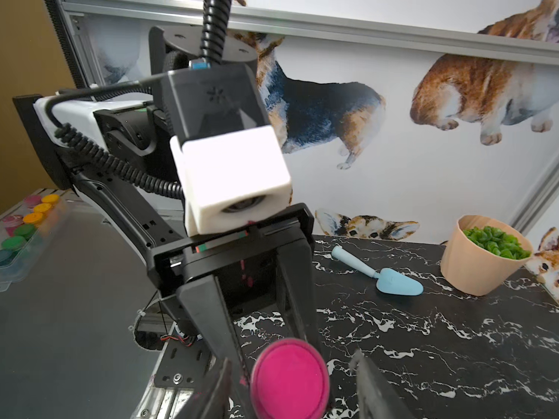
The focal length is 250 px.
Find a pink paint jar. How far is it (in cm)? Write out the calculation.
Location: (291, 379)
Edges: (250, 390), (329, 390)
Size in the image = 329 - 250 = 79 px
True size ≈ 2.9 cm
Depth = focal length · true size / size in the image = 250 · 2.9 / 79 = 9.2 cm
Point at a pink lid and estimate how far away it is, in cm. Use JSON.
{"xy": [31, 201], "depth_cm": 60.0}
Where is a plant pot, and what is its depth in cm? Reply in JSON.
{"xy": [475, 270], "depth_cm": 49.1}
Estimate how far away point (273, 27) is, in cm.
43.5
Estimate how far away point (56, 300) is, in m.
0.45
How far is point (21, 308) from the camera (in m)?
0.43
